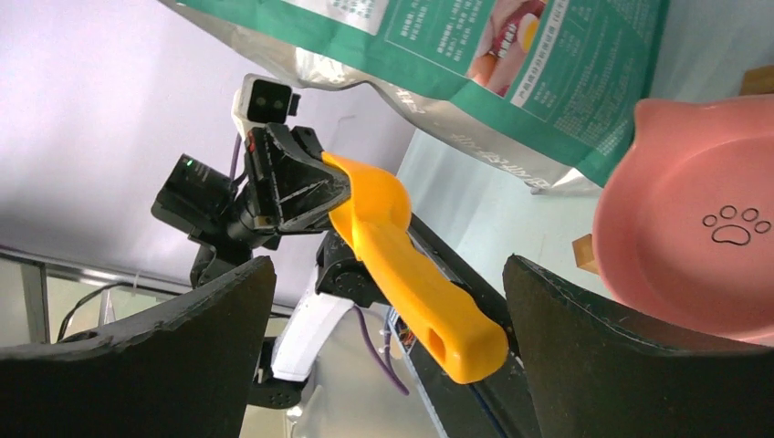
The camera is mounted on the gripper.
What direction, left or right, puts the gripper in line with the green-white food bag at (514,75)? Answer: right
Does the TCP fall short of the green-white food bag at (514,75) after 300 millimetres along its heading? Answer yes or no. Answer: no
